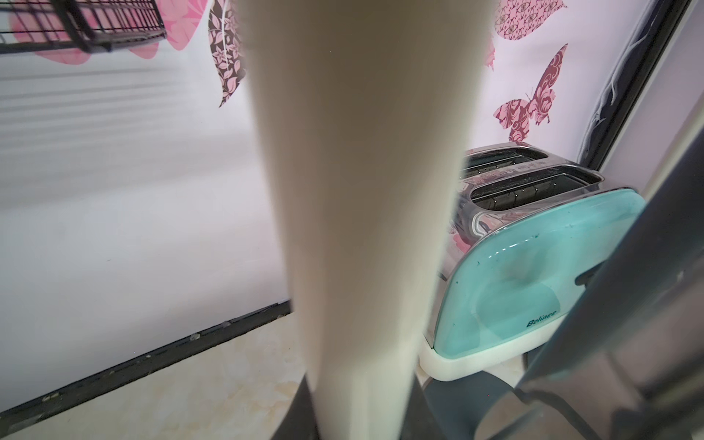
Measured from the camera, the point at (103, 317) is 29 cm away.
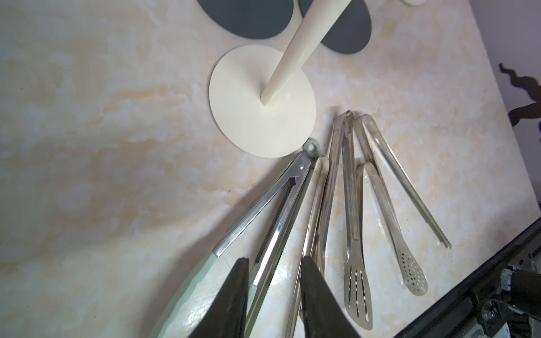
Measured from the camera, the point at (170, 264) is 18 cm away.
